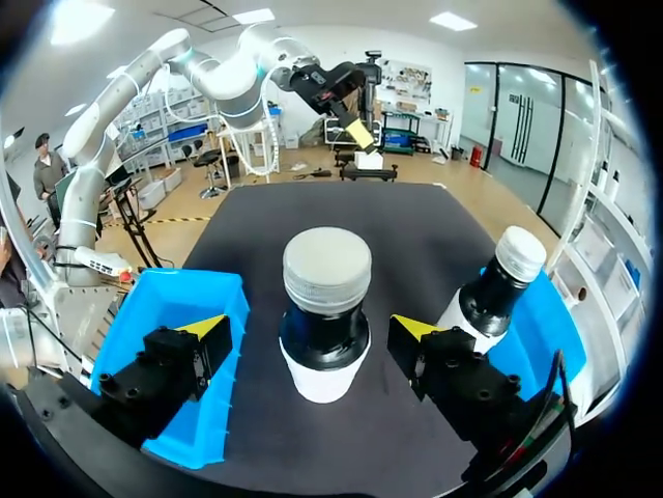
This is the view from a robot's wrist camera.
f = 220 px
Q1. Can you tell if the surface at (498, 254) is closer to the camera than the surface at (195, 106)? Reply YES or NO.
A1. YES

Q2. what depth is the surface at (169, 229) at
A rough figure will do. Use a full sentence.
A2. In this image, the depth of the surface at (169, 229) is roughly 179 cm.

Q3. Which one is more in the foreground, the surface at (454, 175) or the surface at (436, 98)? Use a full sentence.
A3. Out of the surface at (454, 175) and the surface at (436, 98), closest to the camera is the surface at (454, 175).

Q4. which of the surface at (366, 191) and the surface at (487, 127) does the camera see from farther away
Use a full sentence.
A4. Between the surface at (487, 127) and the surface at (366, 191), the one that lies farther from the camera is the surface at (487, 127).

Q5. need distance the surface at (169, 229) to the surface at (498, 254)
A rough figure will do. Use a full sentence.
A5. The real-world distance between the surface at (169, 229) and the surface at (498, 254) is approximately 232 cm.

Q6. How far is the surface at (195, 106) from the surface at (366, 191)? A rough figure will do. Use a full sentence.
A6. The segment joining the surface at (195, 106) and the surface at (366, 191) has a length of 417 cm.

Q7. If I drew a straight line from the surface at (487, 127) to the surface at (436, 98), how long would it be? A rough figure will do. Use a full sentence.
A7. Measured point to point, the surface at (487, 127) and the surface at (436, 98) are 122 cm apart.

